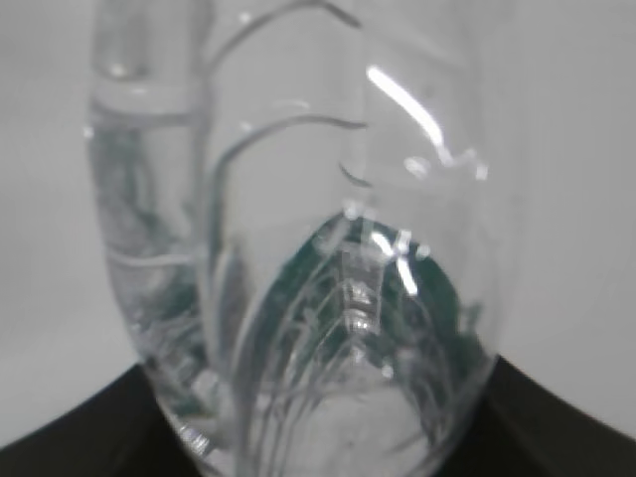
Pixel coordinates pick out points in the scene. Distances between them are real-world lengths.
Prompt: Tell me how far it is between point (76, 365) and point (471, 419).
Response: about 0.27 m

Prompt: which of point (76, 365) and point (92, 423) does the camera see from farther away
Response: point (76, 365)

Prompt: What's the camera depth reading for point (471, 419)?
Response: about 0.08 m

Prompt: How far does point (567, 433) lie from the point of view of this shot?
Response: about 0.07 m

Prompt: depth from camera for point (453, 429)
Response: about 0.09 m

Prompt: Find the distance between point (49, 407) and the camera.
Response: about 0.27 m

Prompt: Point (473, 417) is how far from the camera?
Response: about 0.08 m

